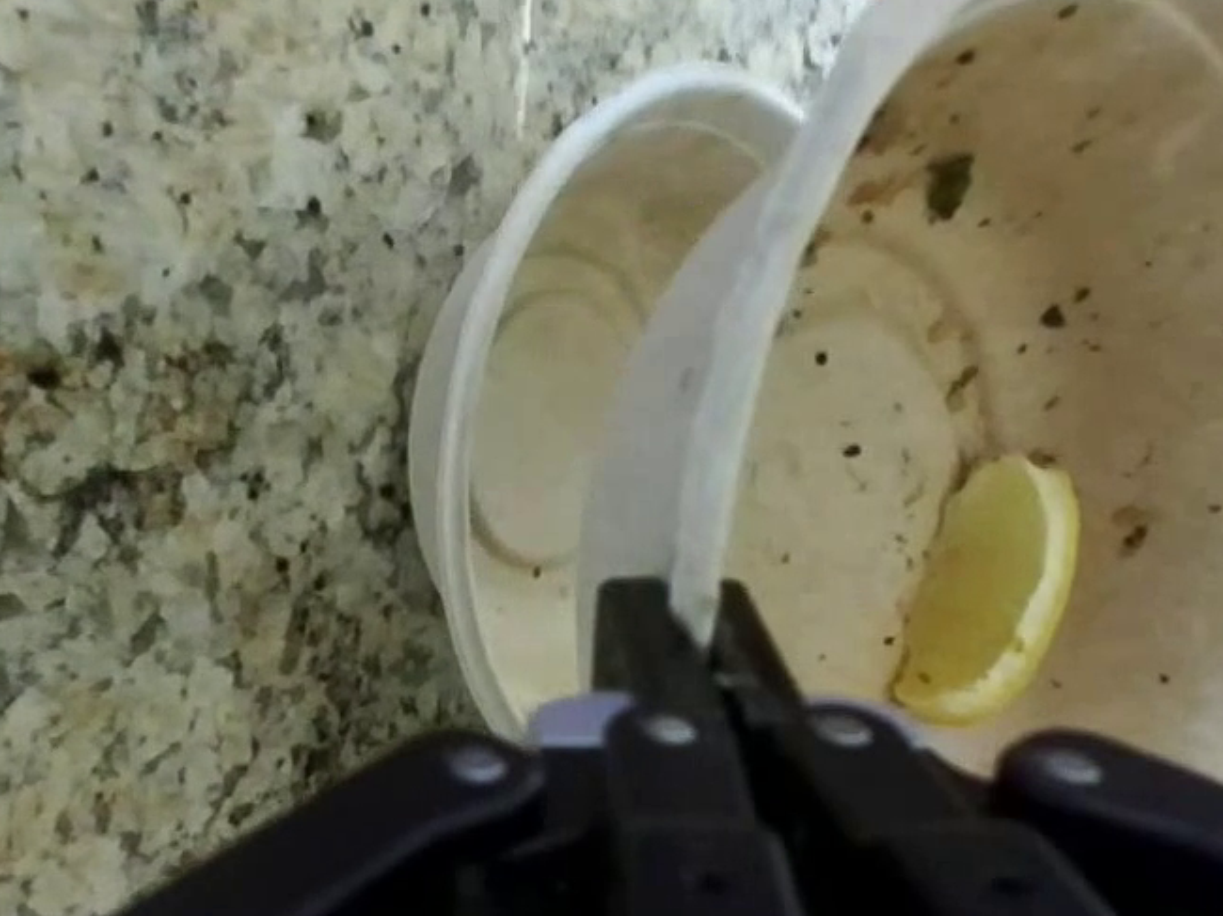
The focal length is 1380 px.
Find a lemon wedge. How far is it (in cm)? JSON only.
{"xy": [988, 606], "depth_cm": 27.5}
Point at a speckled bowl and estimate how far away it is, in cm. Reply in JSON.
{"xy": [1054, 264], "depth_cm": 27.2}
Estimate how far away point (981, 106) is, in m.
0.237
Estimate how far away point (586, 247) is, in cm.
41.6
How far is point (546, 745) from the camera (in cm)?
13.5
